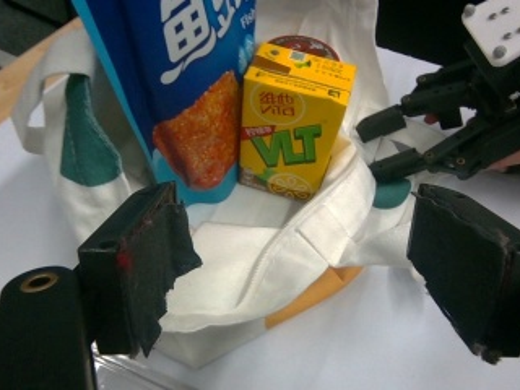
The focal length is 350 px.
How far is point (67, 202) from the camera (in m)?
0.17
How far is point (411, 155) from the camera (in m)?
0.27
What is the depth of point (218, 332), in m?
0.21
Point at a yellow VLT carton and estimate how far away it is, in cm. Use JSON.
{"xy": [293, 122], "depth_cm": 22.3}
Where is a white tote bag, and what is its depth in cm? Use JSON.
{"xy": [268, 252], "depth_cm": 19.9}
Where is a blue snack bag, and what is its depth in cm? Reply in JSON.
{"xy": [163, 65], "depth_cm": 16.1}
